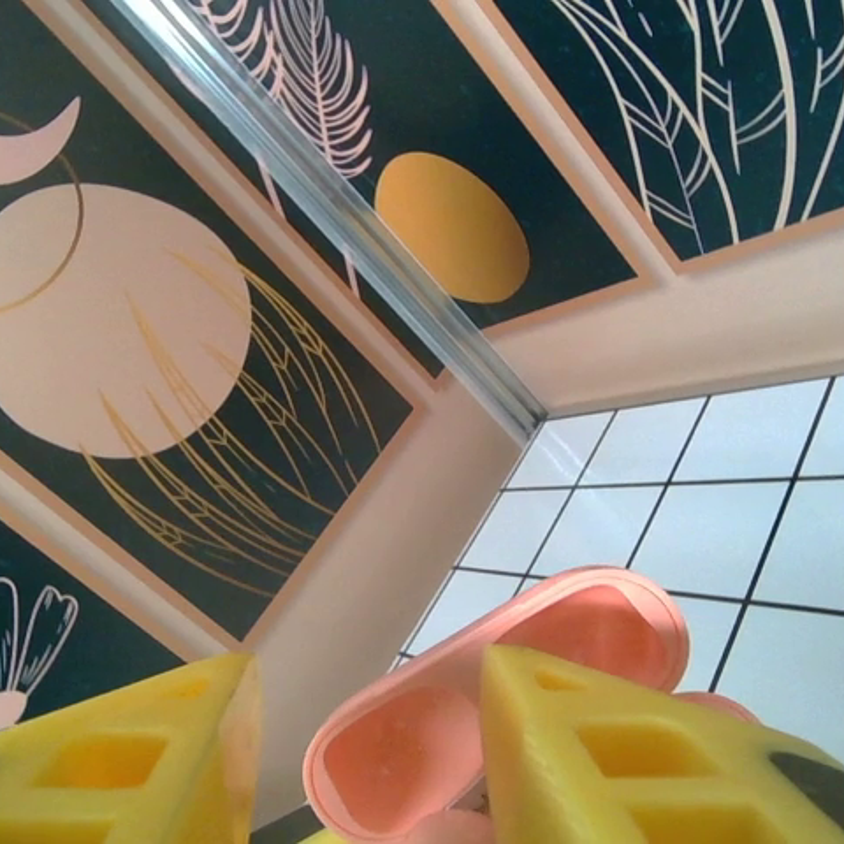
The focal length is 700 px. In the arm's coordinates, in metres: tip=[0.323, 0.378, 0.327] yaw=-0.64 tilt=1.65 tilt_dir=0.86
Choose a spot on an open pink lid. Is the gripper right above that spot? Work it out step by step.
Open pink lid: at (577, 637)
Going straight down, the gripper lands at: (472, 773)
Offset right in the image: about 0.023 m
Offset up in the image: about 0.010 m
Image right, in the arm's axes = (cos(yaw), sin(yaw)) = (cos(-0.64), sin(-0.64)) = (0.802, -0.597)
Image up, in the arm's axes = (-sin(yaw), cos(yaw)) = (0.597, 0.802)
Move = offset right * image right + offset up * image up = 0.023 * (0.802, -0.597) + 0.010 * (0.597, 0.802) = (0.024, -0.006) m
Goal = tip + move = (0.323, 0.378) + (0.024, -0.006) = (0.347, 0.372) m
Length of the move = sqrt(0.024^2 + (-0.006)^2) = 0.025 m
Lined up (within 0.02 m)? 0.025 >= 0.02, so no
